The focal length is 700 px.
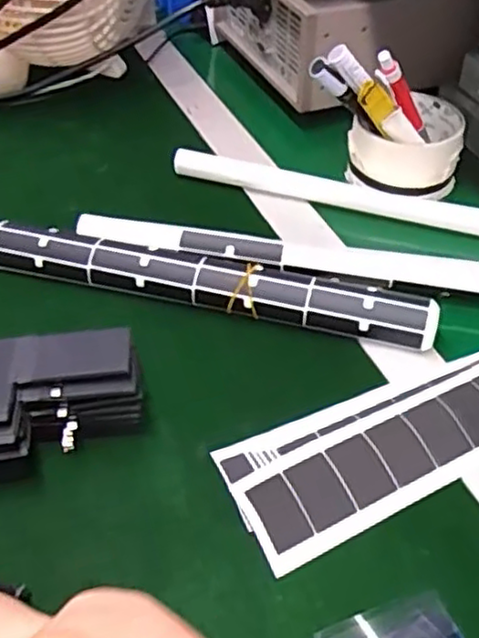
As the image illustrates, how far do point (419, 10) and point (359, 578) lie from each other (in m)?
0.471

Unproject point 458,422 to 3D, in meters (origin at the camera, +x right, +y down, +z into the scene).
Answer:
(0.120, 0.056, 0.385)

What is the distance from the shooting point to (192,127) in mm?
636

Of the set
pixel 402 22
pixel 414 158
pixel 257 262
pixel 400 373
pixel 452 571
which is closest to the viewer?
pixel 452 571

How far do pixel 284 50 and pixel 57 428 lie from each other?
0.420 metres

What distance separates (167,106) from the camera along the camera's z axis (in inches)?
25.96

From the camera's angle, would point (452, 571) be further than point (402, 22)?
No

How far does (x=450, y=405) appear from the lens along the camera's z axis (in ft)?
1.287

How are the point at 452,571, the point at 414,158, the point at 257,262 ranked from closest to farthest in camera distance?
the point at 452,571
the point at 257,262
the point at 414,158

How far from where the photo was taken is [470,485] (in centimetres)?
36.6

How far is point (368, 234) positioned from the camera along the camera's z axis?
55.0 cm

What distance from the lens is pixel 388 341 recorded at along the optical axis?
426 mm

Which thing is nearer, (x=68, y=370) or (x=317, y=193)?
(x=68, y=370)

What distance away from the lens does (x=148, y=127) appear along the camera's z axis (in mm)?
627

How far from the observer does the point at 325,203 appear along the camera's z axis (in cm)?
54.9

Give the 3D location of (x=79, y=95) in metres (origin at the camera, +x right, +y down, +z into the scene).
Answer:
(-0.155, -0.217, 0.671)

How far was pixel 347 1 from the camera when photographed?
0.561m

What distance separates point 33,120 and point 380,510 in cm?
46.6

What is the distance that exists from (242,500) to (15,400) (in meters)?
0.124

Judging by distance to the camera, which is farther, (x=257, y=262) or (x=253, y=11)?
(x=253, y=11)

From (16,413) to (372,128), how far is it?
0.328 m

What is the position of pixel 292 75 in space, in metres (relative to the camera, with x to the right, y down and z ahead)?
(0.049, -0.224, 0.635)

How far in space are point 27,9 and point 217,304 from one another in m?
0.319
